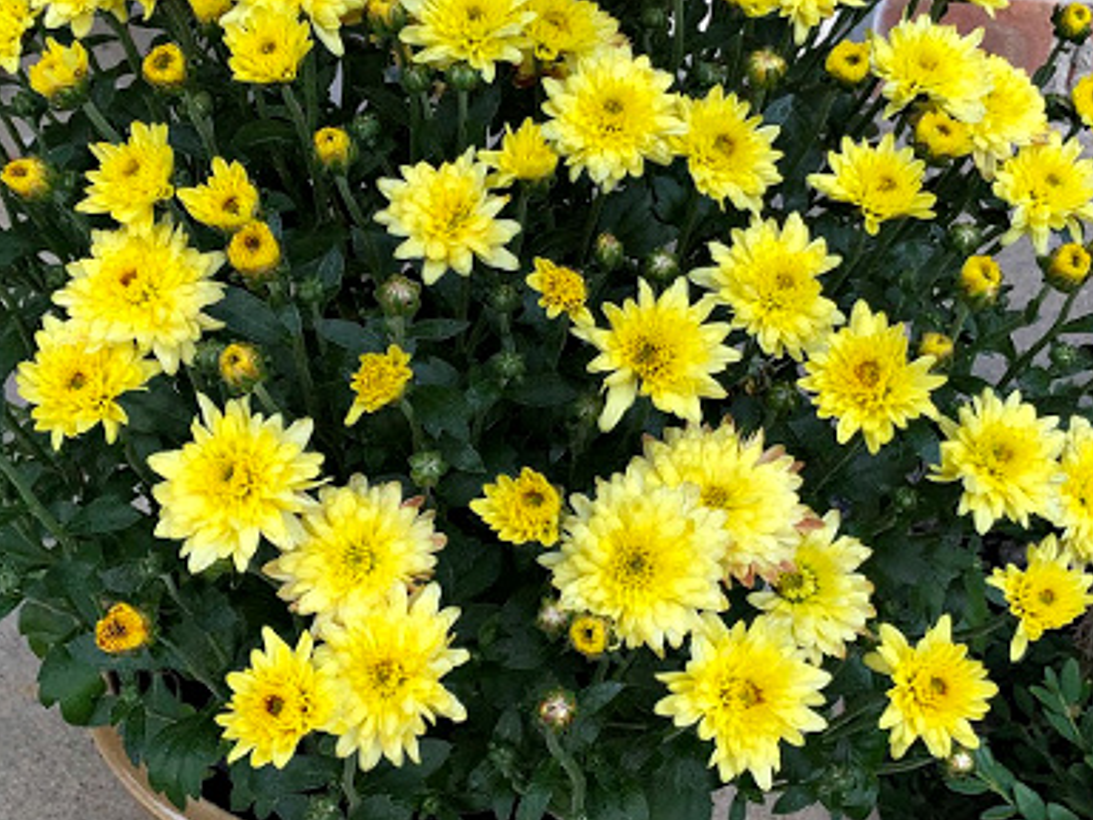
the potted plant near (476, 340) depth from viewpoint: 0.979 metres.
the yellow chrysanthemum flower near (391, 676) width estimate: 0.064 metres.
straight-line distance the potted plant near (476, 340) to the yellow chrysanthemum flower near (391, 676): 0.160 metres.
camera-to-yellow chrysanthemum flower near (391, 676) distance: 0.869 metres.
